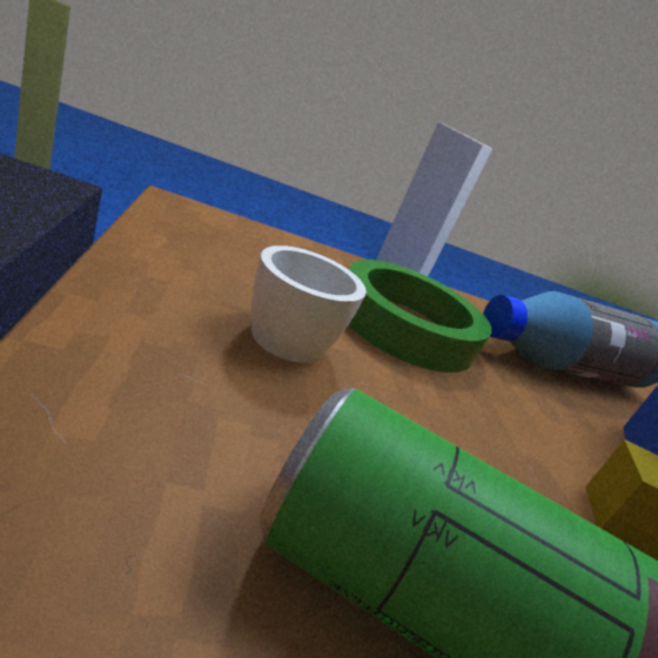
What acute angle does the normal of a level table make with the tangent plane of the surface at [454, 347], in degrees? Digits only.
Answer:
0
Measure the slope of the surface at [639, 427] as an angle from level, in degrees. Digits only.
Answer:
90
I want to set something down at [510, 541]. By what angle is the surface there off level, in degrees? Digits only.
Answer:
30
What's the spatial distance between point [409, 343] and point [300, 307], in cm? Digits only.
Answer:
8.9
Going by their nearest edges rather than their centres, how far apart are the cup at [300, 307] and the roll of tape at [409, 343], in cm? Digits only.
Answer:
2.9
